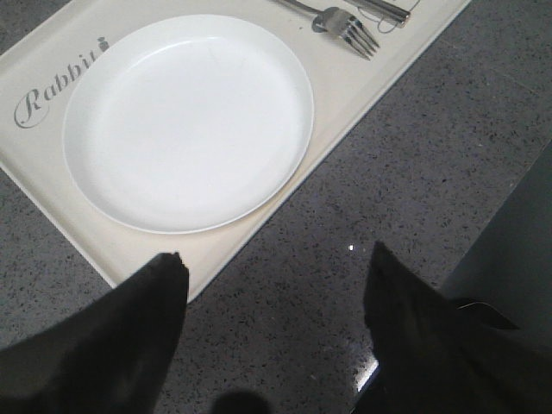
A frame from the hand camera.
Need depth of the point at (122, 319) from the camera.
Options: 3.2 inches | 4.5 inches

3.2 inches

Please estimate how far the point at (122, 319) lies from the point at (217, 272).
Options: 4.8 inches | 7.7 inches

7.7 inches

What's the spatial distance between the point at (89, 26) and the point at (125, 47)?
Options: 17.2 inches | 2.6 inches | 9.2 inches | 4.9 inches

2.6 inches

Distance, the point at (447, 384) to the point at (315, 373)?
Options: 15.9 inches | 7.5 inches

7.5 inches

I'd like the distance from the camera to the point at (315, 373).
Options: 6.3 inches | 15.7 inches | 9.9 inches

9.9 inches

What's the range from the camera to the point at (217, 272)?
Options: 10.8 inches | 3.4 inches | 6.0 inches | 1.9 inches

10.8 inches

